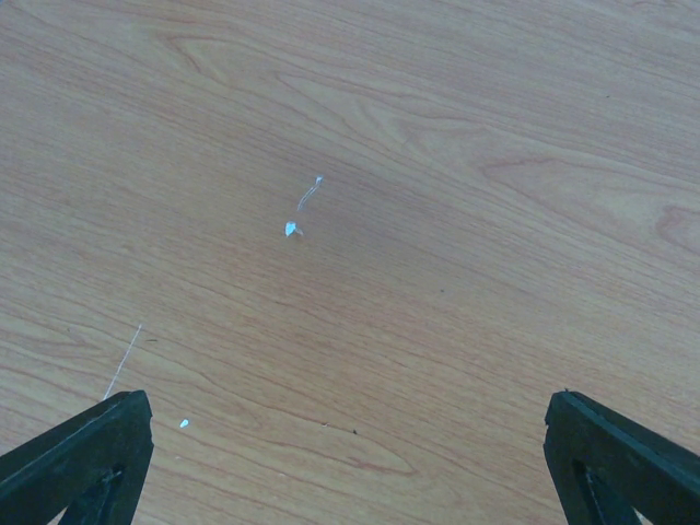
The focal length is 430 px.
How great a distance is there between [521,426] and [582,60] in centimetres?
24.1

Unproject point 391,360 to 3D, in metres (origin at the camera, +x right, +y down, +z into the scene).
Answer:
(0.023, 0.048, 0.215)

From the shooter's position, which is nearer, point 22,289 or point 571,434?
point 571,434

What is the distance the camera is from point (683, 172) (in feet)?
0.86

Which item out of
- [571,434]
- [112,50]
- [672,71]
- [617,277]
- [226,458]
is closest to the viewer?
[571,434]

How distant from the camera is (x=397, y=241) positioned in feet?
0.77

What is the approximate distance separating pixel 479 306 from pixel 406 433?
0.08 metres

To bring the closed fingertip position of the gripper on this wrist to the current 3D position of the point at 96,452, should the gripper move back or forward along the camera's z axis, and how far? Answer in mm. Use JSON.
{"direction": "back", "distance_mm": 21}

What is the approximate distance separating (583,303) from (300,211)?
0.534ft

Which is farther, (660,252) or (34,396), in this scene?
(660,252)

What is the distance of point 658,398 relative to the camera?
21.8 centimetres

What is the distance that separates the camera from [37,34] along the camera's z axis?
261mm

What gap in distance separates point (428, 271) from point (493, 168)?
78mm

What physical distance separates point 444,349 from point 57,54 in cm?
28.6

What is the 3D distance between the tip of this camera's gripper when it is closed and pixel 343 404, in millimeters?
116

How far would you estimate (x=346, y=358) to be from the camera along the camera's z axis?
0.21 metres

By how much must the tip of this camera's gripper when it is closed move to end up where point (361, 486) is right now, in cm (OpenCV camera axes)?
(0.7, 6.8, 10.1)

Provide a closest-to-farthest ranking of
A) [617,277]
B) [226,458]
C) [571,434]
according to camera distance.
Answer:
[571,434]
[226,458]
[617,277]

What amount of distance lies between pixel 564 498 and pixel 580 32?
1.037ft

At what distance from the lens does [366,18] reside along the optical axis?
283mm

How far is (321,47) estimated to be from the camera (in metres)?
0.27

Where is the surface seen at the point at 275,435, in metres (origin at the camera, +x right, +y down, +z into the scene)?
(-0.033, 0.080, 0.200)

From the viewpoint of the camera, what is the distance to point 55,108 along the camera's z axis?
0.25 meters

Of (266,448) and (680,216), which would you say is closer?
(266,448)

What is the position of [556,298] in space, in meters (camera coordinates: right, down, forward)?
(0.114, 0.018, 0.231)

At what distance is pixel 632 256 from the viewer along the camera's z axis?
0.24 m

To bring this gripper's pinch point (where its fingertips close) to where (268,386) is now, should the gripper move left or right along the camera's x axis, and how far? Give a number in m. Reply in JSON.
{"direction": "left", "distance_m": 0.038}
